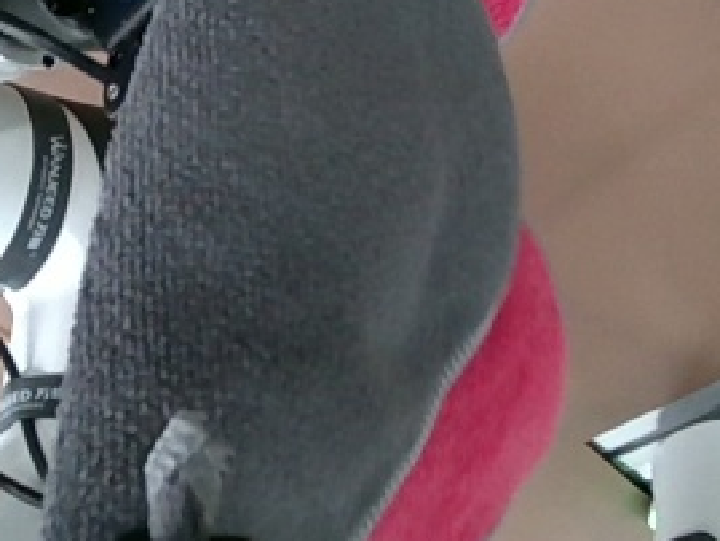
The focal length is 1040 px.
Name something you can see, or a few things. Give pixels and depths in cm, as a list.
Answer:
- towel (277, 218): 17.8 cm

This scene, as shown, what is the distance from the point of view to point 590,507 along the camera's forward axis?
0.890 m

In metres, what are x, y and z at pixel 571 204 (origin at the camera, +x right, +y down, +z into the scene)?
(0.133, -0.043, 0.678)

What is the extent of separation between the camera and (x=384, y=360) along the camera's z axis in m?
0.188

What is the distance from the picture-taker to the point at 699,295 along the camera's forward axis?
696 mm

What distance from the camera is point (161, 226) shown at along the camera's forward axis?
0.555ft

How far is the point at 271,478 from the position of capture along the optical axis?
167 millimetres

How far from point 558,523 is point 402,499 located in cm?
75.7

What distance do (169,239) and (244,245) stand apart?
0.51 inches

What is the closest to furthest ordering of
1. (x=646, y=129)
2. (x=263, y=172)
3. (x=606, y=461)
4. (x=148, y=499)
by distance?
(x=148, y=499) → (x=263, y=172) → (x=646, y=129) → (x=606, y=461)

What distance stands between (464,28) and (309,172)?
0.052 metres

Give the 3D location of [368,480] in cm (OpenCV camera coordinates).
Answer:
(0.1, 3.6, 18.0)

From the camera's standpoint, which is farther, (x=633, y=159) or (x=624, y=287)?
(x=624, y=287)

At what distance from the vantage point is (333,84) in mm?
190

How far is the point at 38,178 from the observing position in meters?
0.425

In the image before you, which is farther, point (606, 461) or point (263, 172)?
point (606, 461)

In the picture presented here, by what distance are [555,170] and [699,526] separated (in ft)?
0.854

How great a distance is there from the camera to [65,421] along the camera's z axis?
0.160 metres
